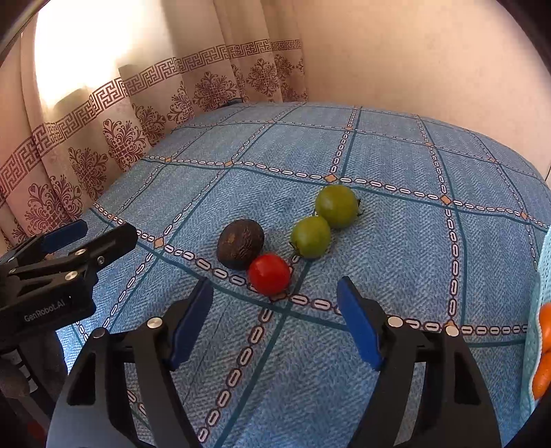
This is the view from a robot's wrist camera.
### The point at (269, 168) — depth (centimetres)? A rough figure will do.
23 centimetres, roughly.

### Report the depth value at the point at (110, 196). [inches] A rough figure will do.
It's roughly 11 inches from the lens.

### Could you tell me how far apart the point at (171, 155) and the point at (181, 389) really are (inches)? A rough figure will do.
Looks like 13 inches.

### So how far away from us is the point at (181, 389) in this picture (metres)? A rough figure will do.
Around 0.10 metres.

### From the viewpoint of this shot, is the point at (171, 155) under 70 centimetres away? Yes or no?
yes

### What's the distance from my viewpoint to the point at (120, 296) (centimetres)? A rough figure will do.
Its depth is about 15 centimetres.

